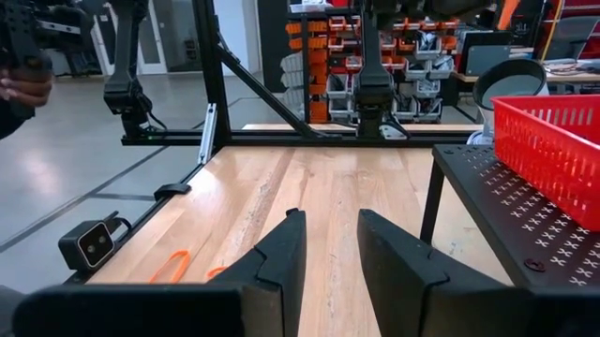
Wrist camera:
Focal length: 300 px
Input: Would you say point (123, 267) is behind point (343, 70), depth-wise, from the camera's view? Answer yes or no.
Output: no
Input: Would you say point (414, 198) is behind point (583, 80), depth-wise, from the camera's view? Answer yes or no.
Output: no
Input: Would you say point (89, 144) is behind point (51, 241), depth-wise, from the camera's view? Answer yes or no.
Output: yes
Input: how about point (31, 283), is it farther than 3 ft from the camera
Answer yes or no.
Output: yes
